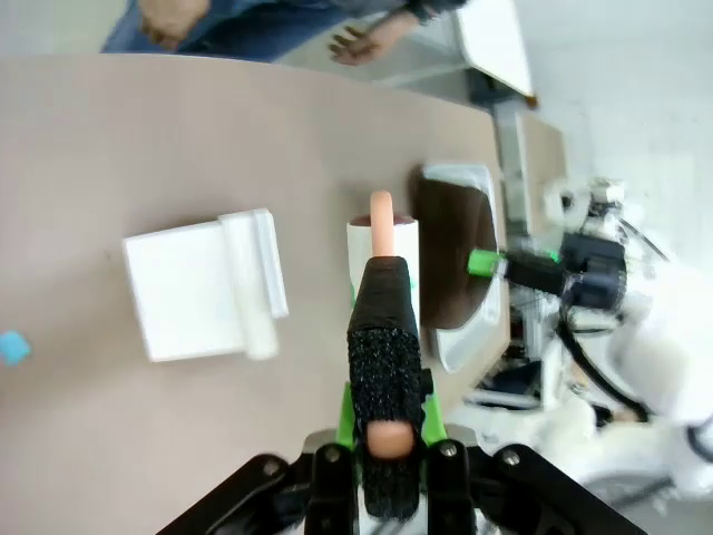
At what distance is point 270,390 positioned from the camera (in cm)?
40.3

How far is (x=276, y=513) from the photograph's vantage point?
94mm

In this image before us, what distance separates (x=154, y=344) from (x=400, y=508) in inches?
10.18

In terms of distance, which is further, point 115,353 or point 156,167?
point 156,167

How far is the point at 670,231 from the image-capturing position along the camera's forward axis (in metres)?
2.698

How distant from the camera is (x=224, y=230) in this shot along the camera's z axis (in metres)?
0.273

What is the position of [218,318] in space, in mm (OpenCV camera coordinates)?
(-107, 34, 298)

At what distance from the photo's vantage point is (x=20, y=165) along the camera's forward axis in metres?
0.212

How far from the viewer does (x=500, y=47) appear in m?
1.023

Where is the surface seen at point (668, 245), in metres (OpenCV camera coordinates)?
(2.657, -0.239, 2.724)

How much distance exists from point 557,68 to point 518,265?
11.770 ft

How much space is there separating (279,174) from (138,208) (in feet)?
0.520

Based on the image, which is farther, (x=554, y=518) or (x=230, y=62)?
(x=230, y=62)

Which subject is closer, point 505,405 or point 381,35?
point 381,35

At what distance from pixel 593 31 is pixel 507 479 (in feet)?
13.097

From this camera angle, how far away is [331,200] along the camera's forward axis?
0.472 m

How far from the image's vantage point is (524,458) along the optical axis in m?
0.096
